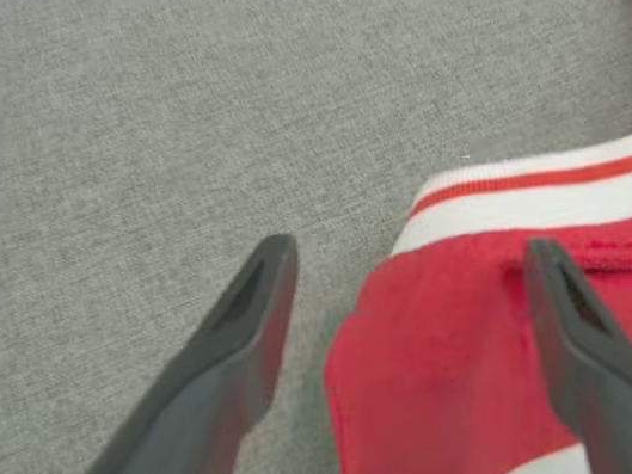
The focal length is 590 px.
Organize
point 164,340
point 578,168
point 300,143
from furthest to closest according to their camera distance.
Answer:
point 300,143, point 164,340, point 578,168

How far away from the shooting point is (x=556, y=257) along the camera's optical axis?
9.3 cm

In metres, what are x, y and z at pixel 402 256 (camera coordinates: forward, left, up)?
(0.135, -0.020, -0.004)

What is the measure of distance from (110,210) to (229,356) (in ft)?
0.36

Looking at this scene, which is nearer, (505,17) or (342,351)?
(342,351)

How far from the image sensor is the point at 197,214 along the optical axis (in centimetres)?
17.3

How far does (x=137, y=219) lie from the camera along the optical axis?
0.17m

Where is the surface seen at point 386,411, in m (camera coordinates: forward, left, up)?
(0.131, -0.016, -0.039)

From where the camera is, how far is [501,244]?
0.12 metres

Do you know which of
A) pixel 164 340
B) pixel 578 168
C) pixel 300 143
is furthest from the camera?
pixel 300 143

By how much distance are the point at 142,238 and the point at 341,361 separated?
0.231 ft

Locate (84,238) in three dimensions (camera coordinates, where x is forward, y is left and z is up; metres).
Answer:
(0.172, 0.065, 0.000)

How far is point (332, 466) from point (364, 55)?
0.13 m

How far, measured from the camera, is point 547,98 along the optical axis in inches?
7.20

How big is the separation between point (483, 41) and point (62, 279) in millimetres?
151

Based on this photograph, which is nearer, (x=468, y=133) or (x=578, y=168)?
(x=578, y=168)

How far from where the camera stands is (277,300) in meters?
0.09

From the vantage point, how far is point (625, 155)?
13.4cm

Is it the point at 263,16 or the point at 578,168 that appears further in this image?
the point at 263,16

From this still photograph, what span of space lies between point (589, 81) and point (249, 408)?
0.16 metres

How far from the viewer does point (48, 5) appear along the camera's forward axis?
21.3 cm

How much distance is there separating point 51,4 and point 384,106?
0.12 m

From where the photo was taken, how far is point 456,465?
131 mm
